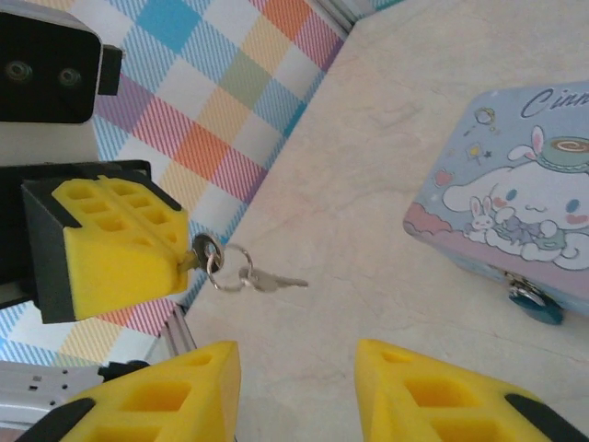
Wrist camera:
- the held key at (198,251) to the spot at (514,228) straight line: 7 inches.
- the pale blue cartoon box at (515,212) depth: 9 inches.
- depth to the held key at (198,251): 5 inches.
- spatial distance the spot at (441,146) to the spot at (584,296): 10 inches.
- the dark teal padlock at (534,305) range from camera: 9 inches.
